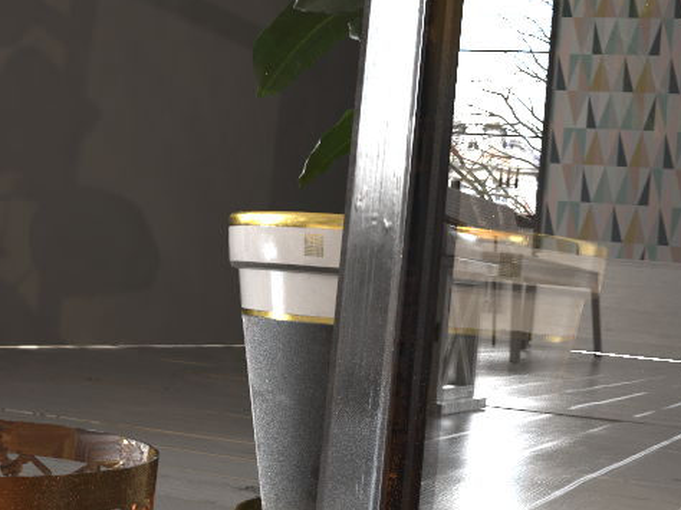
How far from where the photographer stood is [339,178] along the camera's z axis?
5404mm

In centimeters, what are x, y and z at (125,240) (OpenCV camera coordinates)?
(-67, -5, 406)

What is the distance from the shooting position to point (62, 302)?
3803mm

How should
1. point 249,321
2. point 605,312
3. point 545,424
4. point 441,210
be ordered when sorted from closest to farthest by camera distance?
point 605,312 < point 545,424 < point 441,210 < point 249,321

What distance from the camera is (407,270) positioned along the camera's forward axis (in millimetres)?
572

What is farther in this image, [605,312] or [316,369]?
[316,369]

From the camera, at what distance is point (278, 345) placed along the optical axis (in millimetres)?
1096

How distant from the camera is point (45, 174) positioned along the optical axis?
3.69m

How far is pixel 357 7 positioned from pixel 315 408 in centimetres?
34

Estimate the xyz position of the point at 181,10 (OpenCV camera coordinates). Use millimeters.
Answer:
(-522, -808, 4236)

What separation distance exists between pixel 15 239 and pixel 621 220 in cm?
332

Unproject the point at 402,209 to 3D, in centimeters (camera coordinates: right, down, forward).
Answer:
(3, -2, 58)

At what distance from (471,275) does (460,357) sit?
0.03 m

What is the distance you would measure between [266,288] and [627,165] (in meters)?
0.70

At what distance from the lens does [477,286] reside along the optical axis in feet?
1.71

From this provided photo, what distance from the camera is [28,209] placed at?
3.63m

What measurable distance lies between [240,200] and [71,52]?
109 centimetres

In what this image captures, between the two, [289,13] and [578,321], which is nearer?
[578,321]

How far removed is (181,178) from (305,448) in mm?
3294

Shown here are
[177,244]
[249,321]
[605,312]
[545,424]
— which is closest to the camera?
[605,312]

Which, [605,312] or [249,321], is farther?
[249,321]

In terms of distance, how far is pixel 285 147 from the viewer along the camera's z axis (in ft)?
16.2

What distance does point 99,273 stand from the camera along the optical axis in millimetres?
3954
